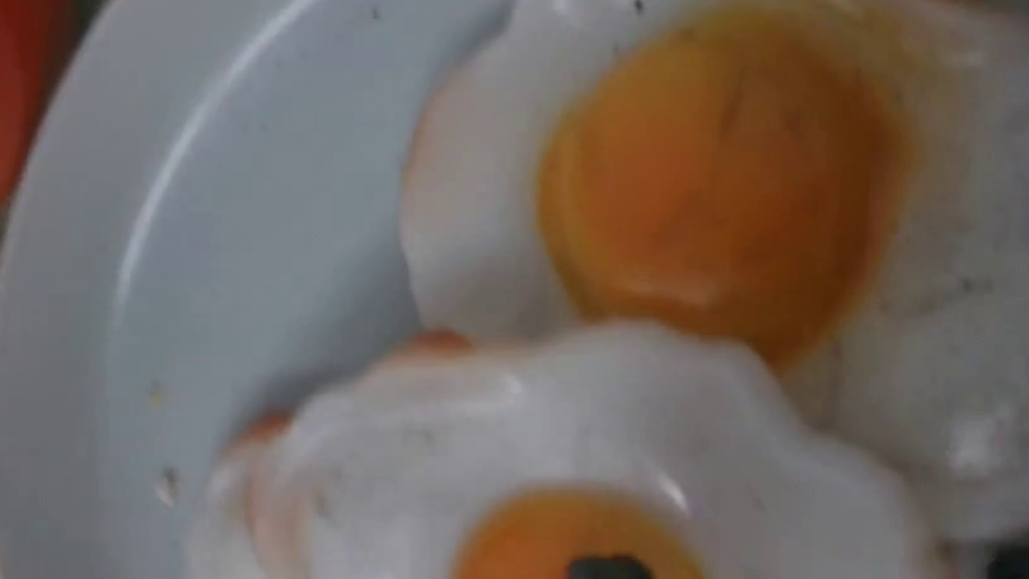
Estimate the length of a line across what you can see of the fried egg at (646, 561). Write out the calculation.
True size ≈ 8.8 cm
Opposite edges: (261, 561), (944, 561)
Size in pixels = 944 − 261 = 683 px
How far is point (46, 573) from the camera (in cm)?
20.0
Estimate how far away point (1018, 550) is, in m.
0.12
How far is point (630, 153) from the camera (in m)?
0.13
